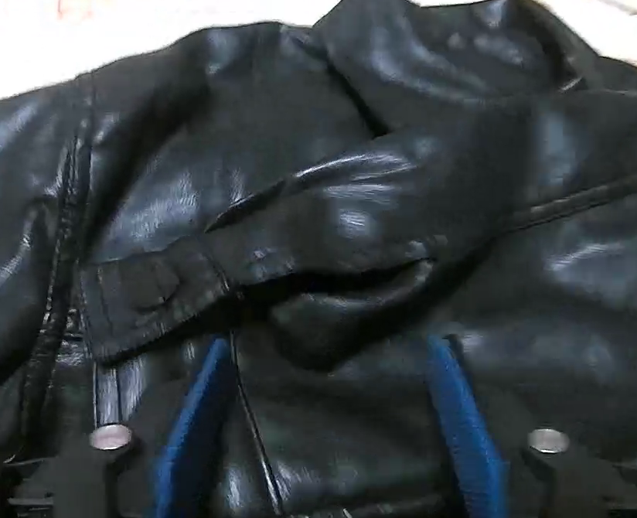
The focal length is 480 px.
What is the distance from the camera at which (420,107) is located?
20.4cm

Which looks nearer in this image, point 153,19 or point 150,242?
point 150,242

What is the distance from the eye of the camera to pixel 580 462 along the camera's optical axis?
68mm

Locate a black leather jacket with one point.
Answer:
(405, 220)

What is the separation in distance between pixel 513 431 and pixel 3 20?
426 millimetres

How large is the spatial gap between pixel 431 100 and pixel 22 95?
19.6 cm

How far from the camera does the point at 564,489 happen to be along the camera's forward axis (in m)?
0.063

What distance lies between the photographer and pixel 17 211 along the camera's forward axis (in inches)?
5.80

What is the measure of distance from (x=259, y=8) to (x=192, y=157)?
0.641 feet

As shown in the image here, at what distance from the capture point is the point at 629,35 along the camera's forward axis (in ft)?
1.263

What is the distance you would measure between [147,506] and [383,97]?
7.39 inches

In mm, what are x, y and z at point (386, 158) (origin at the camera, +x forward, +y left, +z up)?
(157, -23, 34)

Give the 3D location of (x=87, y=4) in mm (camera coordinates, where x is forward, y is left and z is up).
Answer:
(296, 179, 193)

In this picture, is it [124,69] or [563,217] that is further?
[124,69]

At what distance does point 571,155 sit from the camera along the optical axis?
0.535ft

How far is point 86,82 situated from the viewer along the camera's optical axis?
18.6 centimetres

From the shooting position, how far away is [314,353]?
0.437 feet
